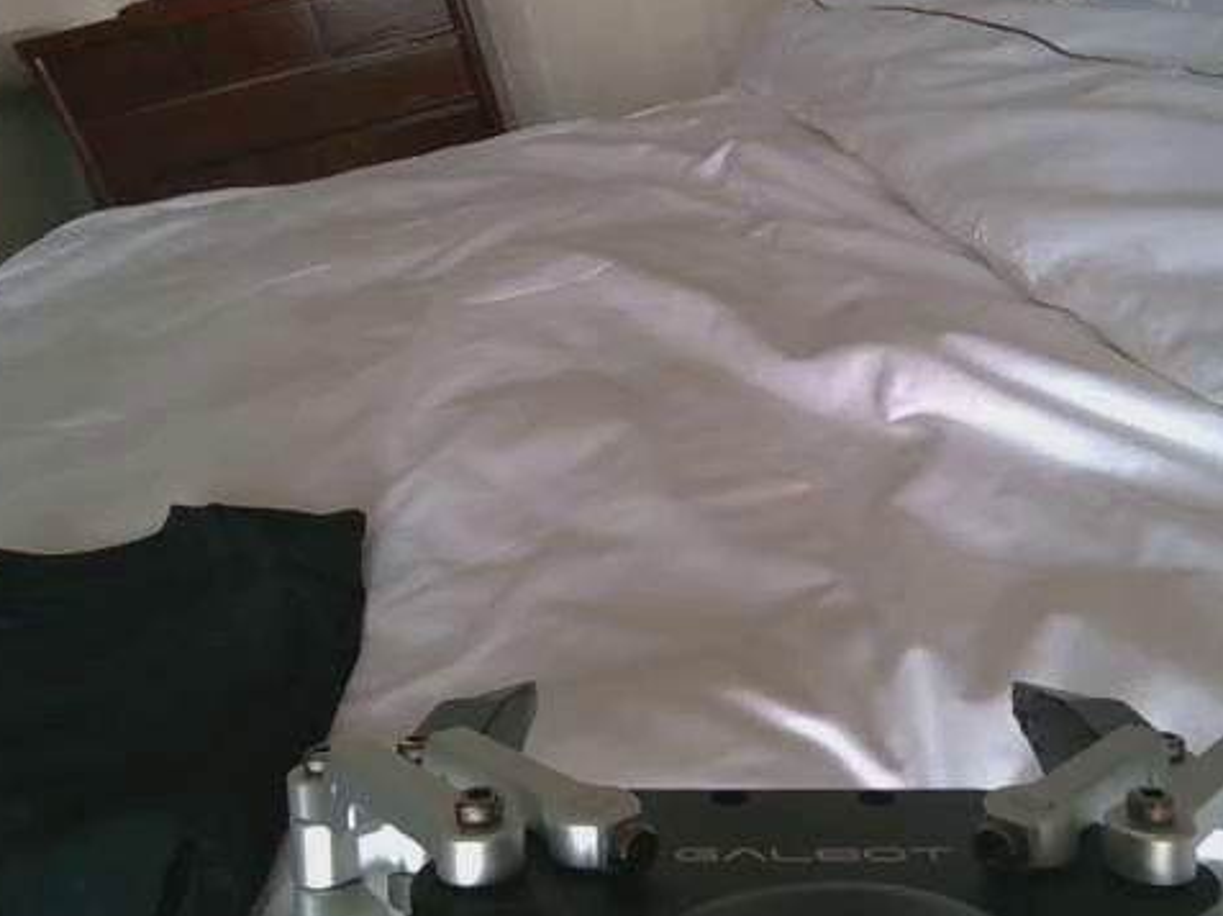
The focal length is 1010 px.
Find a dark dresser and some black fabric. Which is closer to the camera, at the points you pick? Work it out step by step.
Dark dresser: at (316, 67), depth ≈ 274.0 cm
Black fabric: at (121, 701), depth ≈ 47.8 cm
Depths: 47.8 < 274.0
Answer: black fabric
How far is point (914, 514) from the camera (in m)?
0.48
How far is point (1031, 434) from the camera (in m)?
0.51
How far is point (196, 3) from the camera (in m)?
2.63
